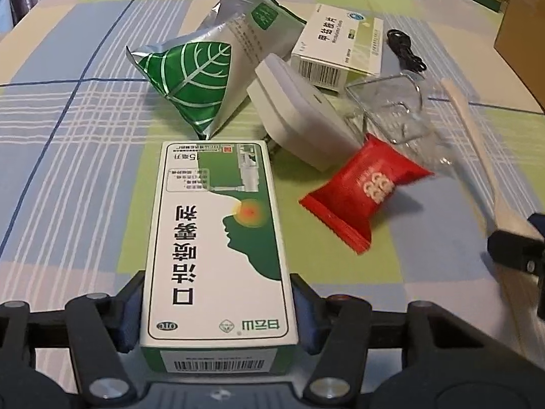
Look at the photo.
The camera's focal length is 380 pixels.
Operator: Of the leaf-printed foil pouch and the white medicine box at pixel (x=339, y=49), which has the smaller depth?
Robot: The leaf-printed foil pouch is closer.
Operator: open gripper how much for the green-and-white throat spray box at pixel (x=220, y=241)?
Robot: Looks like 54 millimeters.
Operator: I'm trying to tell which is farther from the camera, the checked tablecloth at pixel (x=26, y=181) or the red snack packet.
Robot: That's the checked tablecloth.
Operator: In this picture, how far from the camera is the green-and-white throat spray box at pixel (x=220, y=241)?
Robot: The depth is 152 millimeters.
